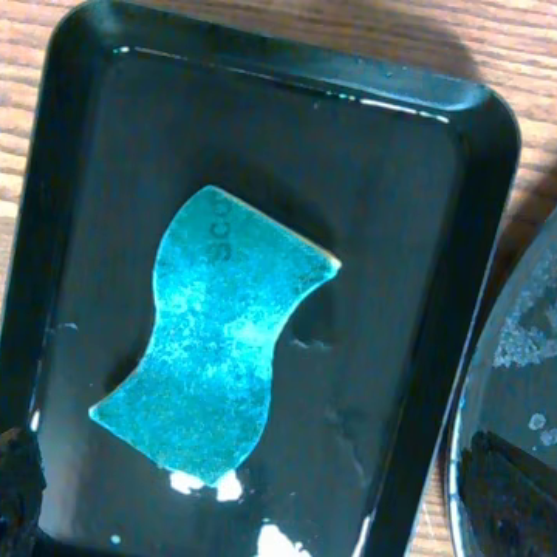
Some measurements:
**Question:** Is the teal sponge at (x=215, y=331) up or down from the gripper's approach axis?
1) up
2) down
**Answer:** 2

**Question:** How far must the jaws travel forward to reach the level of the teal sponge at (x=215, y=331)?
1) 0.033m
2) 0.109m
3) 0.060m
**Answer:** 2

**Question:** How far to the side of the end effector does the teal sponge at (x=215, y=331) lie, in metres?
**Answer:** 0.015m left

